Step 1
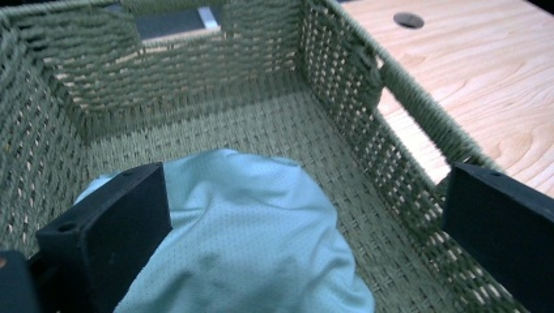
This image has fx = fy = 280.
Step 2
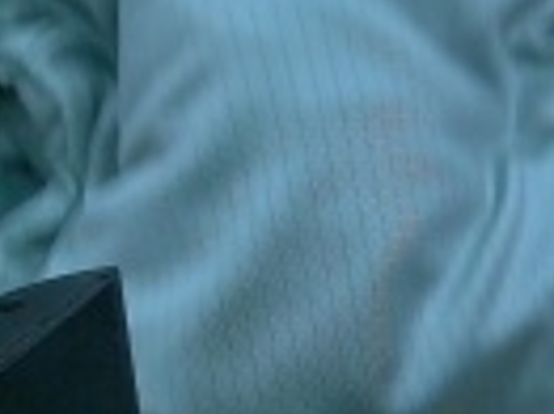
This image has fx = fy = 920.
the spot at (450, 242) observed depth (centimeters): 14.7
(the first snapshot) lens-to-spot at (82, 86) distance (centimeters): 27.4
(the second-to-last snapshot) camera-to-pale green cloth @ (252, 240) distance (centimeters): 15.9
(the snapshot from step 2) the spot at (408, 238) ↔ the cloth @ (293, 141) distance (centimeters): 2.3
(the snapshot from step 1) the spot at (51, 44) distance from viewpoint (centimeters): 23.8
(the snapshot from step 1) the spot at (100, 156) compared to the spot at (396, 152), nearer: spot at (396, 152)
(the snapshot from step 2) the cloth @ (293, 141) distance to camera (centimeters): 14.6
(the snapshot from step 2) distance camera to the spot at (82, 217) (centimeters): 16.4
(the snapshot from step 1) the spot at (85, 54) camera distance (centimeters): 25.5
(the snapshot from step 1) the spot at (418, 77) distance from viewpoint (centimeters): 37.5
